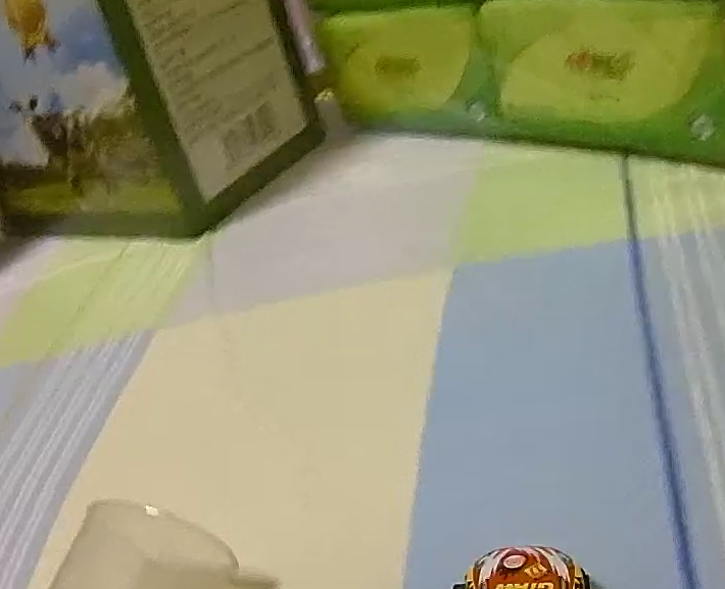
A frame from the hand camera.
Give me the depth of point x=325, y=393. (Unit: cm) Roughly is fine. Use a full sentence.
From the viewpoint of this photo, point x=325, y=393 is 28 centimeters away.

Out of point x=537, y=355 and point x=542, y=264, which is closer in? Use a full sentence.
The nearer to the camera, of point x=537, y=355 and point x=542, y=264, is point x=537, y=355.

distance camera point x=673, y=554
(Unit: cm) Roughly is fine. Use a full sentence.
The estimated depth of point x=673, y=554 from the camera is 18 centimeters.

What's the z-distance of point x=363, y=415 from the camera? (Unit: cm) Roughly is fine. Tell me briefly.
Point x=363, y=415 has a depth from the camera of 26 centimeters.

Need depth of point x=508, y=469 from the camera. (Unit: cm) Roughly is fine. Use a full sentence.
The distance between the camera and point x=508, y=469 comes out to 22 centimeters.

